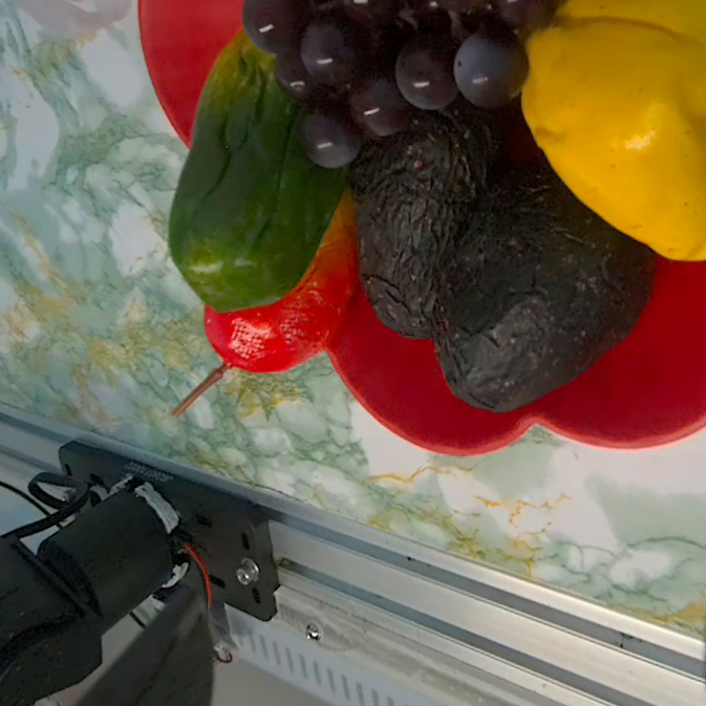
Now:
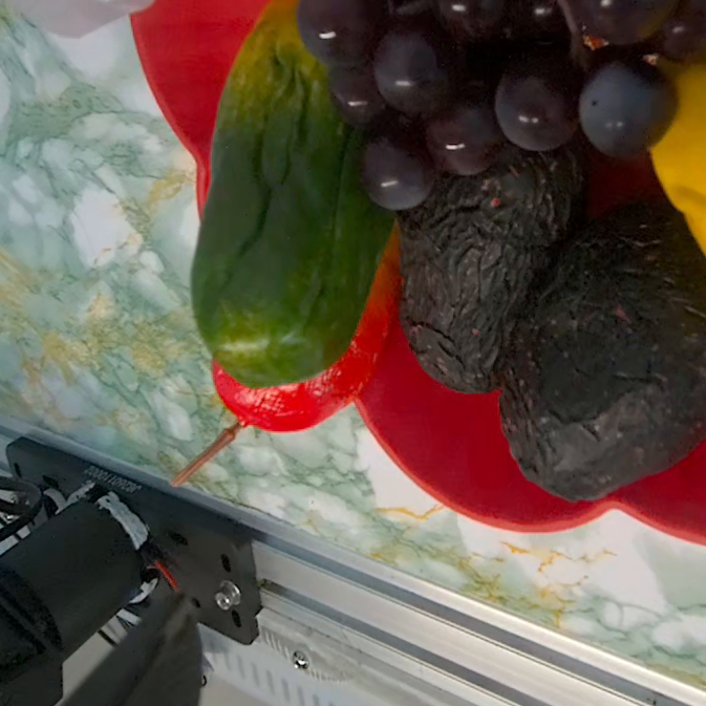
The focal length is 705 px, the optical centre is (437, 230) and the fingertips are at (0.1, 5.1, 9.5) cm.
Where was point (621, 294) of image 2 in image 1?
[515, 228]
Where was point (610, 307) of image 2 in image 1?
[506, 240]
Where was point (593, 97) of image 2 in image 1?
[459, 59]
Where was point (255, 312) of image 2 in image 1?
[211, 239]
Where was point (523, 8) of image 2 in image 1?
[419, 2]
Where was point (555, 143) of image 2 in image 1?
[444, 101]
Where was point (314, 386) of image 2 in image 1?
[284, 329]
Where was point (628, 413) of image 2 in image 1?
[518, 321]
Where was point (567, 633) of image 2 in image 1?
[538, 581]
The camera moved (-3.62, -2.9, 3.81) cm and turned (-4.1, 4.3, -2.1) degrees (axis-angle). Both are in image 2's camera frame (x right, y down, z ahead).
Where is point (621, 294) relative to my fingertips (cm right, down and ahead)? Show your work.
Match in image 1: (515, 228)
Lens distortion: small
Corrected for the turn = (515, 228) rotated by (4.1, -4.3, 2.1) degrees = (463, 179)
Parallax in x = 463 - 621 = -158 px
Pixels from centre = 463 - 437 = 26 px
Depth = (focal length * move right - pixels from centre * move ahead) / parallax = (705 * (-3.62) - 26 * 3.81) / (-158) = (-2552.1 - 99.06) / (-158) = -2651.16 / (-158) = 16.8 cm
Right of the camera = (x - centre x) * depth / focal length = (621 - 437) * 16.8 / 705 = 4.4 cm
Down from the camera = (y - centre y) * depth / focal length = (294 - 230) * 16.8 / 705 = 1.5 cm
From the fingertips = (right, down, depth) - fingertips = (4.4, 1.5, 16.8) - (0.1, 5.1, 9.5) = (4.3, -3.6, 7.3) cm
Is that point where the fingertips would close? no
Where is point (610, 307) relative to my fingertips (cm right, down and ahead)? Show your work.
Match in image 1: (506, 240)
Lens distortion: small
Corrected for the turn = (506, 240) rotated by (4.1, -4.3, 2.1) degrees = (453, 191)
Parallax in x = 453 - 610 = -157 px
Pixels from centre = 453 - 437 = 16 px
Depth = (focal length * move right - pixels from centre * move ahead) / parallax = (705 * (-3.62) - 16 * 3.81) / (-157) = (-2552.1 - 60.96) / (-157) = -2613.06 / (-157) = 16.6 cm
Right of the camera = (x - centre x) * depth / focal length = (610 - 437) * 16.6 / 705 = 4.1 cm
Down from the camera = (y - centre y) * depth / focal length = (307 - 230) * 16.6 / 705 = 1.8 cm
From the fingertips = (right, down, depth) - fingertips = (4.1, 1.8, 16.6) - (0.1, 5.1, 9.5) = (4.0, -3.3, 7.1) cm
Is that point where the fingertips would close? no
